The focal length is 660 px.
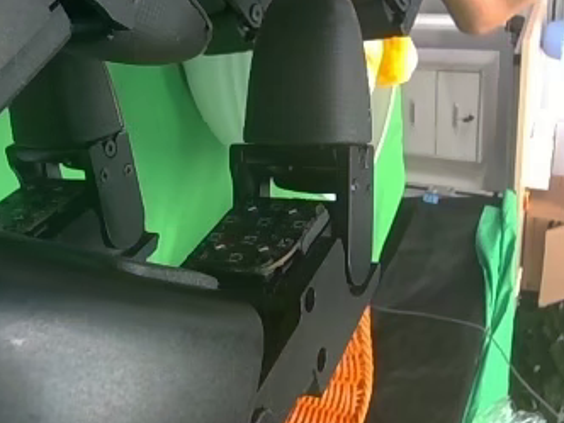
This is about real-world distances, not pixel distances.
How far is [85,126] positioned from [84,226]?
0.057 feet

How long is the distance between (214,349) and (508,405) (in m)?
1.18

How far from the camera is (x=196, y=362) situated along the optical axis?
0.07 m

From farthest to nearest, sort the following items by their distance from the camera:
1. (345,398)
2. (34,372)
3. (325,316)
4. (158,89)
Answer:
1. (345,398)
2. (158,89)
3. (325,316)
4. (34,372)

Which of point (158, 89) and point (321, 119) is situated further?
point (158, 89)

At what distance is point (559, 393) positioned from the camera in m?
4.22

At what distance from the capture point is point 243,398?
0.248 ft

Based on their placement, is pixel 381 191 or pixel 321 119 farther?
pixel 381 191

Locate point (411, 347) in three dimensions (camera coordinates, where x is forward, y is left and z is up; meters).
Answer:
(1.145, -0.220, -0.229)

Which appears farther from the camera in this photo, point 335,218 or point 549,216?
point 549,216

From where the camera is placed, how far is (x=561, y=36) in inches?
86.22

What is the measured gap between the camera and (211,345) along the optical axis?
0.07 meters

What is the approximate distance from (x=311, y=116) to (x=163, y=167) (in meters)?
0.29

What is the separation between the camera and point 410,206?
1405mm

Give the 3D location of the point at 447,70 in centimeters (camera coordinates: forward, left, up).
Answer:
(231.5, -58.5, 50.0)

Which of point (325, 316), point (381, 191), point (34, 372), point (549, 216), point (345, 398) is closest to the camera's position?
point (34, 372)

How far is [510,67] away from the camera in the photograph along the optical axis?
2.23 metres

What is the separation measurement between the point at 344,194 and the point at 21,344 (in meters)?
0.07

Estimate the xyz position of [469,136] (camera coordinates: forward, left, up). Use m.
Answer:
(2.408, -0.684, 0.275)

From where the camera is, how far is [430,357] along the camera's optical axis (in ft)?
3.71

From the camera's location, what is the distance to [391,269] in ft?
4.18

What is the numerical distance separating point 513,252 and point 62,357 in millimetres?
1377

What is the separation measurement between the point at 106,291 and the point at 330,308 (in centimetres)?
4.9
